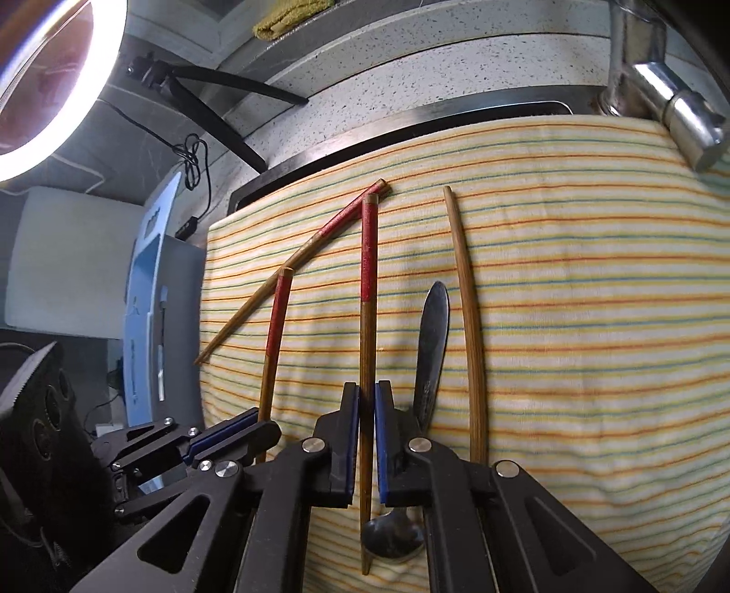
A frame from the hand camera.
depth to the metal spoon near x=431, y=346: 121 mm
the metal spoon near x=431, y=346 distance from the spot at pixel x=563, y=283: 63 mm
the spot at pixel x=481, y=149 depth (from camera): 113 mm
camera range to the spot at pixel x=563, y=283: 94 mm
the spot at pixel x=319, y=397 behind the spot at pixel x=406, y=446 (depth): 69 mm
